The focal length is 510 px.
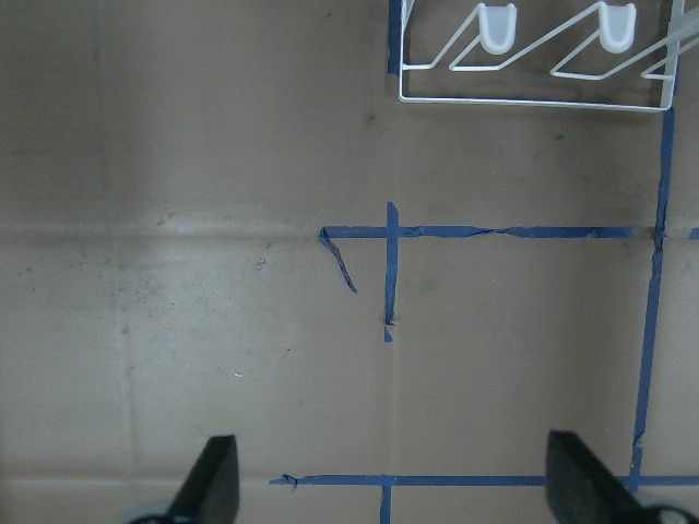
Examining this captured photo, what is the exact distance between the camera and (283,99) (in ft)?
1.433

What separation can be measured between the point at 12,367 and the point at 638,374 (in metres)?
0.586

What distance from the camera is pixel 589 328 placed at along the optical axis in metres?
0.466

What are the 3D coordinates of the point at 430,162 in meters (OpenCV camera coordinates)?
(0.069, -0.087, 0.444)

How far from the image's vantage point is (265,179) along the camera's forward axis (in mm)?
447

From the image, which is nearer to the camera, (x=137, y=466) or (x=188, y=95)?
(x=188, y=95)

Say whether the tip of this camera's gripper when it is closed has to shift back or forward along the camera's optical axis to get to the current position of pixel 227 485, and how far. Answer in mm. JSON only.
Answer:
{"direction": "back", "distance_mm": 26}

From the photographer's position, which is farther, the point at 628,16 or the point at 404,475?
the point at 404,475

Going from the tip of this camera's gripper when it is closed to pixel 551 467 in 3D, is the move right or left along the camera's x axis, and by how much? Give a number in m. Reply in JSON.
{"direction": "right", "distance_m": 0.044}

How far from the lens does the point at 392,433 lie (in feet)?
1.584

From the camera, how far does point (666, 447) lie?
1.585 feet

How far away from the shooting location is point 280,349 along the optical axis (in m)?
0.471

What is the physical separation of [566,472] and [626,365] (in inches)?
15.57

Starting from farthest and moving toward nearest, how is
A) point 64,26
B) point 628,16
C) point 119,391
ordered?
1. point 119,391
2. point 64,26
3. point 628,16

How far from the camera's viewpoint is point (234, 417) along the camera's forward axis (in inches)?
18.96

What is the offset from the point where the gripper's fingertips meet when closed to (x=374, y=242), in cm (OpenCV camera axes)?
(0.8, -7.5, 29.5)

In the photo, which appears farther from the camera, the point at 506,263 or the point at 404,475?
the point at 404,475

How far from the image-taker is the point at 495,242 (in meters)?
0.454

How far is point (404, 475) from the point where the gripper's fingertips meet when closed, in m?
0.363

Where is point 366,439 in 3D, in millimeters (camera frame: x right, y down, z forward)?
(14, 169, 484)

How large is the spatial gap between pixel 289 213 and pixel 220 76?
13.0cm

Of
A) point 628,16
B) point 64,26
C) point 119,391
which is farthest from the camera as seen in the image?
point 119,391

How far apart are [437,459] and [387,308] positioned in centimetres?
15.6

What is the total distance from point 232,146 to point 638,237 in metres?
0.369

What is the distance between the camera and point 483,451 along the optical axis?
485 millimetres

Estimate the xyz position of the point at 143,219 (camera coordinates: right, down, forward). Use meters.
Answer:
(-0.185, -0.038, 0.453)

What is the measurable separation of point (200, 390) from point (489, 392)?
0.271m
